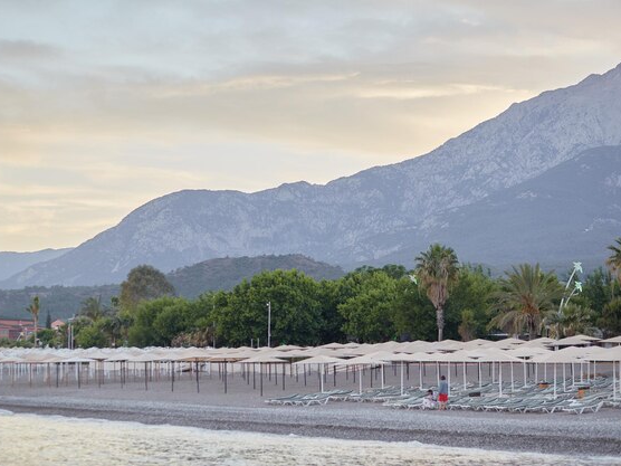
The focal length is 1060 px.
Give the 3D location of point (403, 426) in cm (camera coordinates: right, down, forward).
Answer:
(371, 769, 4210)

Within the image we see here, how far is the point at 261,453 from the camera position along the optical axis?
3798cm

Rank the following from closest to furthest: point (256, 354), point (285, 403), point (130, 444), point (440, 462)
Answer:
point (440, 462) < point (130, 444) < point (285, 403) < point (256, 354)

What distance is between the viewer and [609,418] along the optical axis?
40373mm

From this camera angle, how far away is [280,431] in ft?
143

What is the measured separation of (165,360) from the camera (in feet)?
243

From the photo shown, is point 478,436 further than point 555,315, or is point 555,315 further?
point 555,315

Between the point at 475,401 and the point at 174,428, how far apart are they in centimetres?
1327

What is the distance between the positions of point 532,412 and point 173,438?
14.8m

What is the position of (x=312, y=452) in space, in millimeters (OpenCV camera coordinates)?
(59, 7814, 37721)

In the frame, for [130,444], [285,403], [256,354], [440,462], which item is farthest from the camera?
[256,354]

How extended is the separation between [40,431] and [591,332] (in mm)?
45439

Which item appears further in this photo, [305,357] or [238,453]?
[305,357]

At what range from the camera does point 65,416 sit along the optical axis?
177 feet

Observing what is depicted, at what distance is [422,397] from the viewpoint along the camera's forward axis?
49840 millimetres

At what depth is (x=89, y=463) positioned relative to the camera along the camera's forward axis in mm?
36858

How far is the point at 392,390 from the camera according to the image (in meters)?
55.0

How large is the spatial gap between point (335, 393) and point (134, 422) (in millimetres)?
10384

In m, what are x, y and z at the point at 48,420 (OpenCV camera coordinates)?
(-12.90, 9.24, 51.90)

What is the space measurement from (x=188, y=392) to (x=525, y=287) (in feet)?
90.2

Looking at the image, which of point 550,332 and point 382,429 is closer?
point 382,429

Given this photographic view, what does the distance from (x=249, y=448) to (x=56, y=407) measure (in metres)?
22.7

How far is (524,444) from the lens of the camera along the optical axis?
36.5 meters
